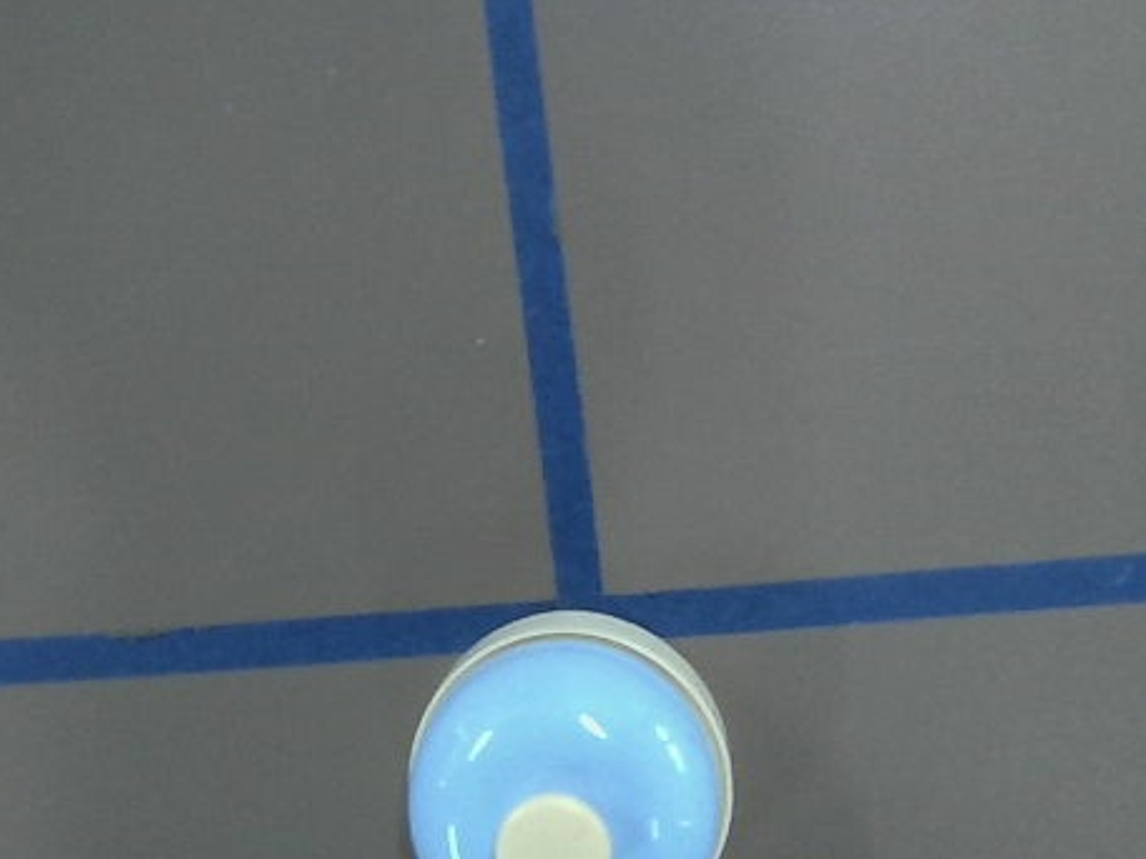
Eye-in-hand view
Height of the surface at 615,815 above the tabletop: 1.6 inches
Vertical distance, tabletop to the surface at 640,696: 1.3 inches
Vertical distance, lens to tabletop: 9.4 inches
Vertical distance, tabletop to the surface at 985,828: 0.0 inches
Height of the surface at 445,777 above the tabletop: 1.5 inches
